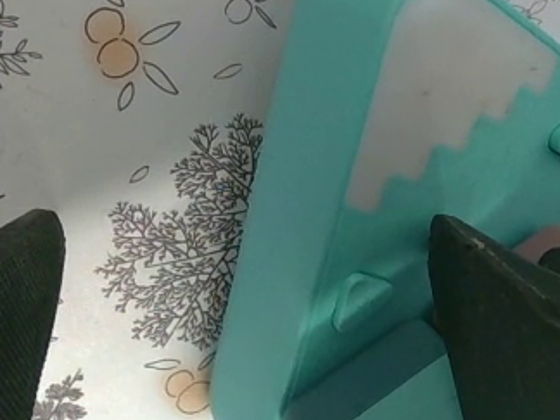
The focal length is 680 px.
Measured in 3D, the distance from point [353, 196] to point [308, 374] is 5 centimetres.
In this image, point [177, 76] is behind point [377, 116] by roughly 3 centimetres.
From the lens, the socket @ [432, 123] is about 14 centimetres away.
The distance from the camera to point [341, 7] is 13 centimetres.
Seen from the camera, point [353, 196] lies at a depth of 14 centimetres.
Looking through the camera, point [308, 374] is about 16 centimetres away.
